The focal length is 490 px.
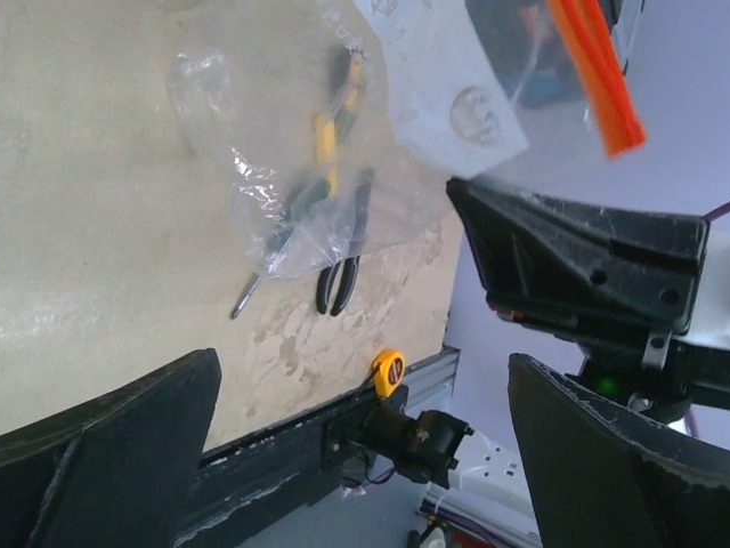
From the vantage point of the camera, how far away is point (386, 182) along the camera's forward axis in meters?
0.604

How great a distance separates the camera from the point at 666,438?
0.264 feet

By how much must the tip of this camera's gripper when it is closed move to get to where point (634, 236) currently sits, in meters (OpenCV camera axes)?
(0.131, -0.043, 0.082)

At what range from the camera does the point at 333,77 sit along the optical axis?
0.495m

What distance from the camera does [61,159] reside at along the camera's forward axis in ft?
1.024

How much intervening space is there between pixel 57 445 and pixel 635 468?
8.8 centimetres

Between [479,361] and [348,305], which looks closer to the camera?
[348,305]

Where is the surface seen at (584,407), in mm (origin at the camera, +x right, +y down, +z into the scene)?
(43, 26, 95)

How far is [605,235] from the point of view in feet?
0.757

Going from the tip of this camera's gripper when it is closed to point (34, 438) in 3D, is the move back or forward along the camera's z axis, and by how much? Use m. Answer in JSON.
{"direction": "back", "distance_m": 0.067}

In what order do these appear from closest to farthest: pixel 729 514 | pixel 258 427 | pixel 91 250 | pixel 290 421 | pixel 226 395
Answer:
pixel 729 514 → pixel 91 250 → pixel 226 395 → pixel 258 427 → pixel 290 421

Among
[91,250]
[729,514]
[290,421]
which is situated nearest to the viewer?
[729,514]

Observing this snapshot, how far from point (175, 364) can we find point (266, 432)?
0.445m

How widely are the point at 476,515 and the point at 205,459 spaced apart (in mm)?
631

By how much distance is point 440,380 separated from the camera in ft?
2.910

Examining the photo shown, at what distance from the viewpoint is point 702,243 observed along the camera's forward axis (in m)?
0.228

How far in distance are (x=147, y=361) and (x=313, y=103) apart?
27.7 cm

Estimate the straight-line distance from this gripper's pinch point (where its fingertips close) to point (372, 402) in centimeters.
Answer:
55.5

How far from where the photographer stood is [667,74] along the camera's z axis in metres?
0.707

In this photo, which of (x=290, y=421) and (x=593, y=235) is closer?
(x=593, y=235)

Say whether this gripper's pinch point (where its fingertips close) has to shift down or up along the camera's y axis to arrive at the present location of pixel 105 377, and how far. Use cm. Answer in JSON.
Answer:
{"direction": "down", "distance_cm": 5.1}

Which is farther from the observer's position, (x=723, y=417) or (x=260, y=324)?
(x=723, y=417)

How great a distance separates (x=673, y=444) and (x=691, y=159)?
2.556 ft

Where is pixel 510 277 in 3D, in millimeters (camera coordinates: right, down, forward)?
(77, 2, 259)

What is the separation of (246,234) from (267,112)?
10.9 centimetres

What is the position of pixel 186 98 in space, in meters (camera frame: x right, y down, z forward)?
(-0.133, -0.131, 0.372)

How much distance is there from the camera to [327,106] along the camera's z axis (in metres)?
0.497
